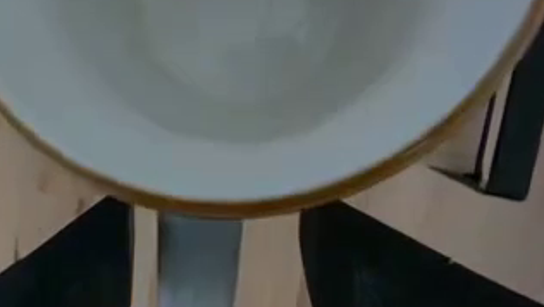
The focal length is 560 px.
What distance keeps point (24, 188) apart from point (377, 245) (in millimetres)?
311

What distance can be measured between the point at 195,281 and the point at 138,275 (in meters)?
0.259

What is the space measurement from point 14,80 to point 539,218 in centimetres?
33.9

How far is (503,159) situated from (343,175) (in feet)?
0.359

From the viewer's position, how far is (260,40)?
108 millimetres

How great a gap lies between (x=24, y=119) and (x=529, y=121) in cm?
14.2

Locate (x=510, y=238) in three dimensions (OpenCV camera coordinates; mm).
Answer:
(136, 49, 355)

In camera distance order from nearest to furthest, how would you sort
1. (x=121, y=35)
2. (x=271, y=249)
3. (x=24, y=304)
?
1. (x=24, y=304)
2. (x=121, y=35)
3. (x=271, y=249)

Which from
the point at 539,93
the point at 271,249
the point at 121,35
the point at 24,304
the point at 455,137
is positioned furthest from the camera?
the point at 271,249

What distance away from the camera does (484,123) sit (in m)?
0.180

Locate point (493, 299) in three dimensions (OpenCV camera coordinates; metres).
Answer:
(0.026, 0.017, 0.072)

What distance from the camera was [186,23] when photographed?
0.350 ft

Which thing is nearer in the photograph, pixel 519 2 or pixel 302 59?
pixel 519 2

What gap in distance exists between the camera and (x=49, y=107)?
7.8 cm

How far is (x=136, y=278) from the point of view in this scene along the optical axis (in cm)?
35.1

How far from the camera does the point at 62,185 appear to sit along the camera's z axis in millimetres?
343

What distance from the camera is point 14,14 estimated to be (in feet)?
0.268

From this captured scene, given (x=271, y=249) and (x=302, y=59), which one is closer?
(x=302, y=59)

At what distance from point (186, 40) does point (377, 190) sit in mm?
260

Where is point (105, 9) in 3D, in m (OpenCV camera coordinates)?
(-0.030, -0.026, 0.097)

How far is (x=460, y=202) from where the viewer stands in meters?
0.352

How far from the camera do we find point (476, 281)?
0.250 ft
